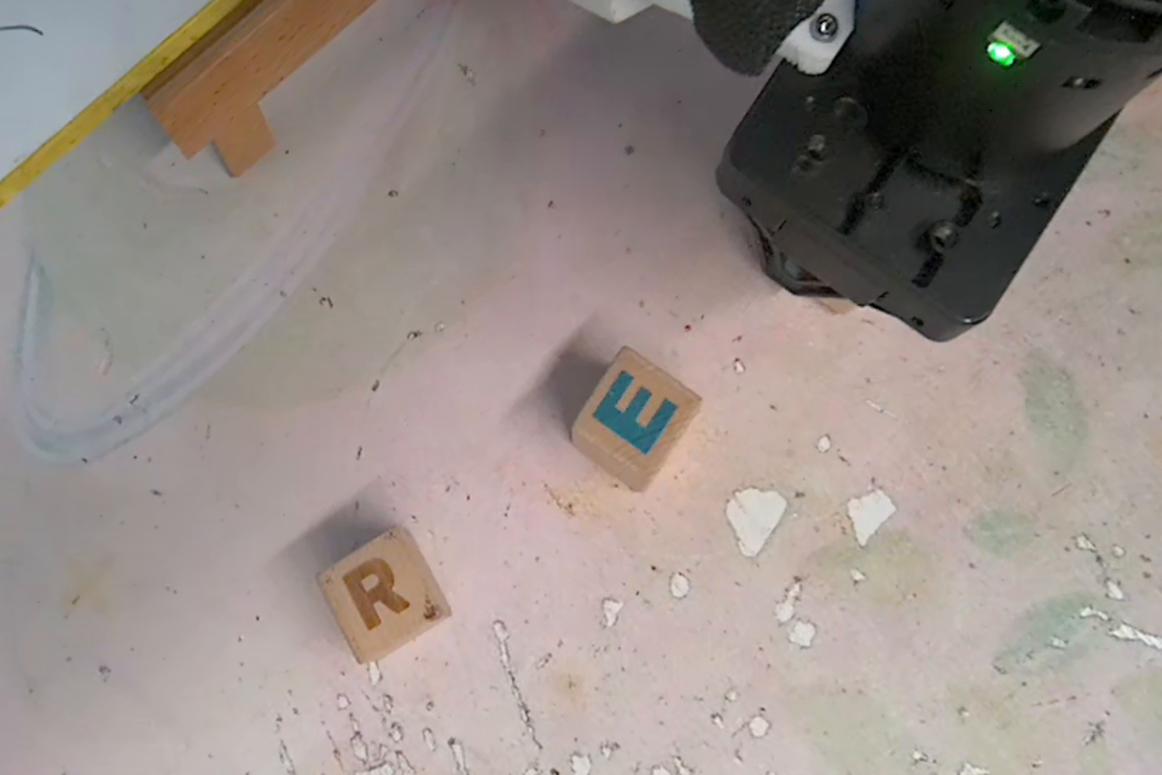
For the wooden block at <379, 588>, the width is 1.3 inches.
